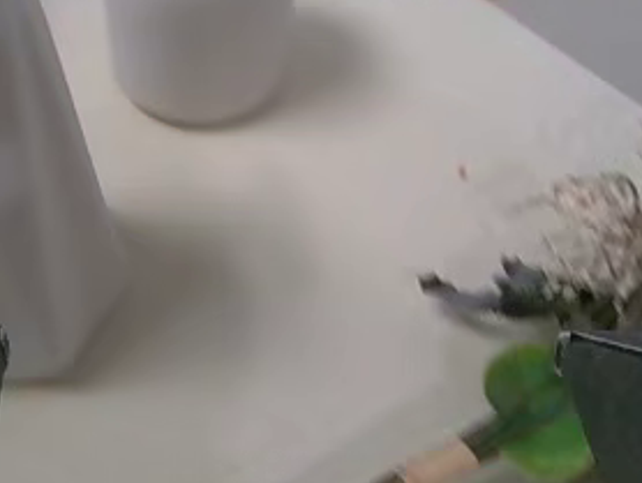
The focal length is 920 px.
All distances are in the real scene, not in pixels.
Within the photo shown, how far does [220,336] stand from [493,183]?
12.6 centimetres

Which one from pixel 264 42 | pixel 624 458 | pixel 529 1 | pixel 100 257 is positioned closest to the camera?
pixel 624 458

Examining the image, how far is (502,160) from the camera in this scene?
1.214ft

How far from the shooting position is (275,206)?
34.1cm

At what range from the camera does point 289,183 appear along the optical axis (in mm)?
348

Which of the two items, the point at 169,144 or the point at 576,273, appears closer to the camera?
the point at 576,273

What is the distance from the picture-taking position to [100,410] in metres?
0.281

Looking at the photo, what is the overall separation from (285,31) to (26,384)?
0.164 m

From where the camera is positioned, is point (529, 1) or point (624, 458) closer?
point (624, 458)

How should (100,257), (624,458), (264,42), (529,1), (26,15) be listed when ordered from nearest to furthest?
(624,458)
(26,15)
(100,257)
(264,42)
(529,1)

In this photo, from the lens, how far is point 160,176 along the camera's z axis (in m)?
0.343

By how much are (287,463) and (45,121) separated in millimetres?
127

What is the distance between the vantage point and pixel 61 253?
0.255 metres

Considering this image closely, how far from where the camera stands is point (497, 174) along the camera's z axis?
1.198ft

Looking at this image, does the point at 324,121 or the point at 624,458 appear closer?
the point at 624,458

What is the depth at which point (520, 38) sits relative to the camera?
1.371ft

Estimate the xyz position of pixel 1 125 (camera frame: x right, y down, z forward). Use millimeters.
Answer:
(-77, -28, 214)

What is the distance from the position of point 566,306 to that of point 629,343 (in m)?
0.191

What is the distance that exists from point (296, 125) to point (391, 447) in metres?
0.139

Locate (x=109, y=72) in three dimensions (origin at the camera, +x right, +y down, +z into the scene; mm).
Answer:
(-87, -70, 373)

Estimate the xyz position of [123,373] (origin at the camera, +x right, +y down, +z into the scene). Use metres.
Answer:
(-0.064, 0.042, 0.290)

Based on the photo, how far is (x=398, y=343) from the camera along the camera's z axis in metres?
0.312
